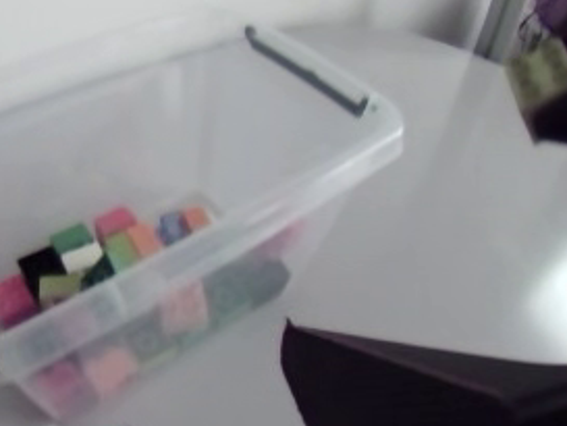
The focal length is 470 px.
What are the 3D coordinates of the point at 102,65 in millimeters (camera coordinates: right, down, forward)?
(-120, -104, 296)

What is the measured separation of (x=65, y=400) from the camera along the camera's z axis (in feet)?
0.815

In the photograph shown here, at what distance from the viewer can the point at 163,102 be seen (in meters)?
0.360

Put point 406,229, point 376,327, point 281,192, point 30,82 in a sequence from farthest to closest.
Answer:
point 406,229
point 376,327
point 30,82
point 281,192

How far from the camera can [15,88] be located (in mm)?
253

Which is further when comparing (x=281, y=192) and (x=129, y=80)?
(x=129, y=80)

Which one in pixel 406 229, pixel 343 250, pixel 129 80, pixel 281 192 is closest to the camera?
pixel 281 192

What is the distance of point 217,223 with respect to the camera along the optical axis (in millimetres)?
200

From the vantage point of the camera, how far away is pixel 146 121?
358mm

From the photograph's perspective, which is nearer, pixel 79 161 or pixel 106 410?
pixel 106 410

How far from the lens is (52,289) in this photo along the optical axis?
1.010 ft

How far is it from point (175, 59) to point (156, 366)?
233 millimetres

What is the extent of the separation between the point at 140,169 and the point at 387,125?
212 millimetres

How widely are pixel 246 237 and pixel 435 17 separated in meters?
1.155

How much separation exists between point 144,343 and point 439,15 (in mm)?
1191

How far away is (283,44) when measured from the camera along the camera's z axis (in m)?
0.340

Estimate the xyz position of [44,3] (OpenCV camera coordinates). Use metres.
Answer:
(-0.256, -0.245, 0.447)

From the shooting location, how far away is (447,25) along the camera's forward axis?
1.226 metres

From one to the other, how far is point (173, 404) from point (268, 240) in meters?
0.141

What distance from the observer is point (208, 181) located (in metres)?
0.446

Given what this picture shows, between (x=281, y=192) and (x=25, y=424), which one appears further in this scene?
(x=25, y=424)

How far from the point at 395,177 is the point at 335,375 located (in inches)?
18.54

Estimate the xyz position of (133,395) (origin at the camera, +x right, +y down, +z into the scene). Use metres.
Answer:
(-0.100, 0.132, 0.306)
